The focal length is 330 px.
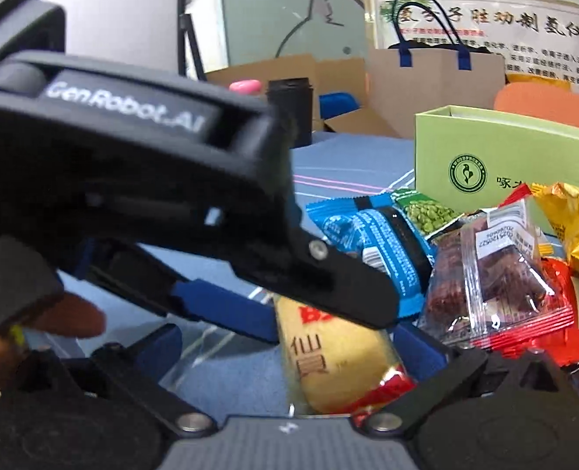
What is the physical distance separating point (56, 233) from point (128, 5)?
2.758 feet

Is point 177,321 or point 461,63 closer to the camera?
point 177,321

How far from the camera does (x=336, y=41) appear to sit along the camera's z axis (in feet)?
3.917

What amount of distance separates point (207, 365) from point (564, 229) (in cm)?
22.4

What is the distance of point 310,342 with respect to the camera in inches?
4.98

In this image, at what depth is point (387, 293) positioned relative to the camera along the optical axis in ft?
0.298

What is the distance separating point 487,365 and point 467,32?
120.8 cm

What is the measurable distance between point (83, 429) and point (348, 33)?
4.700 ft

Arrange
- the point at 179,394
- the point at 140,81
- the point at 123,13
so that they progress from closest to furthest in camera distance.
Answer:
the point at 140,81 → the point at 179,394 → the point at 123,13

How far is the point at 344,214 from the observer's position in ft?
0.652

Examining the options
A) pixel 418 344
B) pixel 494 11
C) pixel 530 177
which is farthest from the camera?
pixel 494 11

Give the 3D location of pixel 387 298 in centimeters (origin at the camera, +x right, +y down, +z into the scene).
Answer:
(2.9, 1.8, 9.1)

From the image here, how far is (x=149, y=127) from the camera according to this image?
0.047 metres

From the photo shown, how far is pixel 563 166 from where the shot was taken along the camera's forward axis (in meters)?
0.193

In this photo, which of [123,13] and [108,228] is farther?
[123,13]

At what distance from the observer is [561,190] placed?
0.149 metres

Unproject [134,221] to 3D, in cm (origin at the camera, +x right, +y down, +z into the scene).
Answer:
(-3.7, -0.3, 7.1)

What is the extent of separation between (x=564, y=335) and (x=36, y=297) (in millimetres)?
203

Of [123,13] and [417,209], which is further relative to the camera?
[123,13]

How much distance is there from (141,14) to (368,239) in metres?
0.847

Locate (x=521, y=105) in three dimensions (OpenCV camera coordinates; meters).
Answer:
(0.566, -0.326, 0.601)

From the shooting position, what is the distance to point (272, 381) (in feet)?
0.455

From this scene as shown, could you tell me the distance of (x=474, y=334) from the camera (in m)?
0.118
